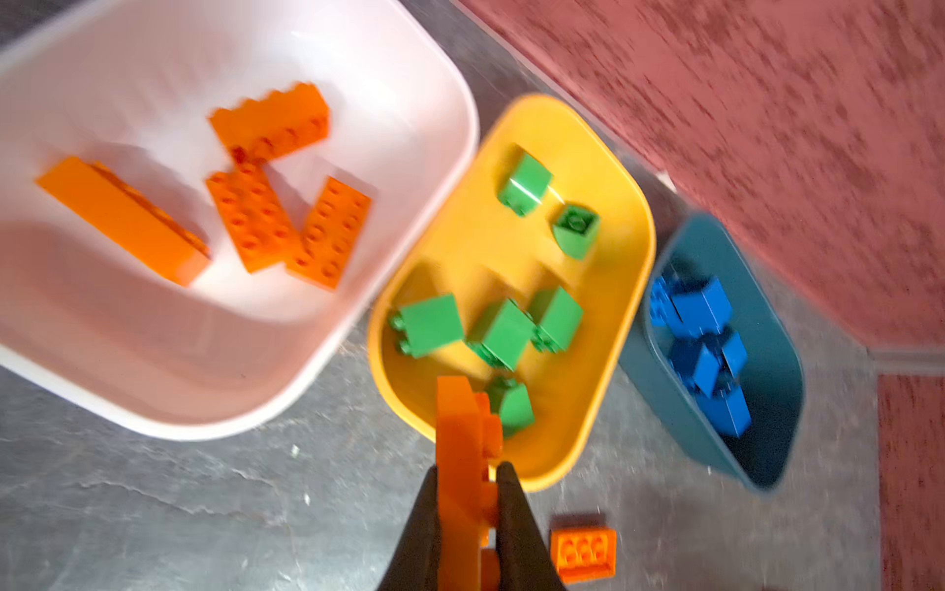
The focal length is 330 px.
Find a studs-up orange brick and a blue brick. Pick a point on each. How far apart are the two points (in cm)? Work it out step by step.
Studs-up orange brick: pixel (273, 126), depth ≈ 19.6 cm
Blue brick: pixel (694, 362), depth ≈ 33.9 cm
Offset in the image plane ≈ 38.0 cm
Depth offset = 33.9 − 19.6 = 14.3 cm
Distance = √(offset in the image plane² + depth offset²) = √(38.0² + 14.3²) = 40.6 cm
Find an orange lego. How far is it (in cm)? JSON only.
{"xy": [83, 185], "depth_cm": 15.7}
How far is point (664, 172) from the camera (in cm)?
43.4
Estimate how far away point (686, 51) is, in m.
0.30
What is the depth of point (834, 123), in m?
0.31
